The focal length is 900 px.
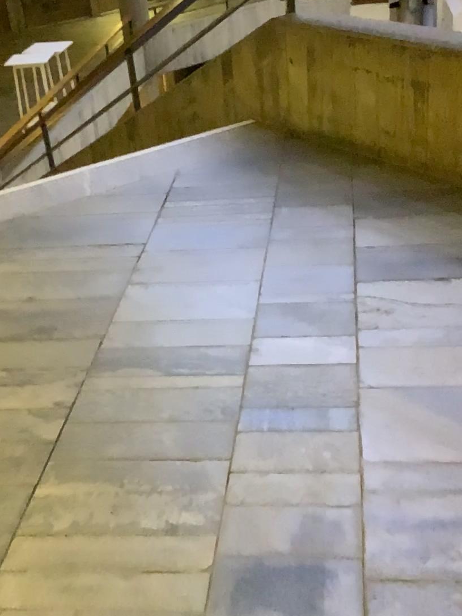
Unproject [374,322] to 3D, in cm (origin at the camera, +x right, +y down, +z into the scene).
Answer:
(42, 4, 267)

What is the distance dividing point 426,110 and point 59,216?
1519 mm

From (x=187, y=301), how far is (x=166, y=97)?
90.7 inches

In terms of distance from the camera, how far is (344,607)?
1.74 metres

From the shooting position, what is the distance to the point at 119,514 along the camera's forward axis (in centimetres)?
203

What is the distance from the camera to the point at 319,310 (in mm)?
2770

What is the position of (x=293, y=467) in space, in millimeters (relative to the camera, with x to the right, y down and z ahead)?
(147, 372, 2124)

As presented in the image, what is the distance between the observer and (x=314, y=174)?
12.6 feet

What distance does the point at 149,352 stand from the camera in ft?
8.65

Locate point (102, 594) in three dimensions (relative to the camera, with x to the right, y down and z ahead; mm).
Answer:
(-257, 573, 1820)

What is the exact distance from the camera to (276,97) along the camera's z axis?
431 cm

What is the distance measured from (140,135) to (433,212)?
1.71 meters

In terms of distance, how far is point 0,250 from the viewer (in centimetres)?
339

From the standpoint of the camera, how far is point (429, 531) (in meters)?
1.90

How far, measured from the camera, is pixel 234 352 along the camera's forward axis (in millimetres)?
2599

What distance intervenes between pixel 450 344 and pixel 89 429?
101 centimetres
